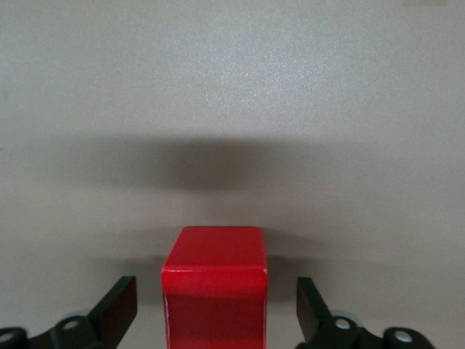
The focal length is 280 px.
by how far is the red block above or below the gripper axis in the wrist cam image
Moving 23 millimeters up aligns it.
